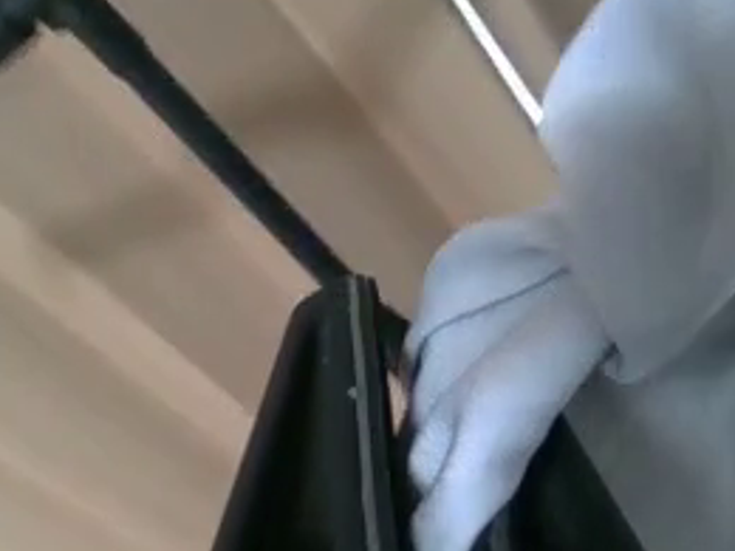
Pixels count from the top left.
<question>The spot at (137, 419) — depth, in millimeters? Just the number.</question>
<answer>903</answer>
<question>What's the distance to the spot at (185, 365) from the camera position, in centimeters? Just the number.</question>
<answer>86.2</answer>
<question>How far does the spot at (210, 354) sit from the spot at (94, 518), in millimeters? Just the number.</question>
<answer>289</answer>
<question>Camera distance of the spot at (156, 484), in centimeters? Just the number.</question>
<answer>97.3</answer>
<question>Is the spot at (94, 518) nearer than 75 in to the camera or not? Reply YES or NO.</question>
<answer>YES</answer>
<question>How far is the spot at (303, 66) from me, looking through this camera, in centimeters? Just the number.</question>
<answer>68.4</answer>
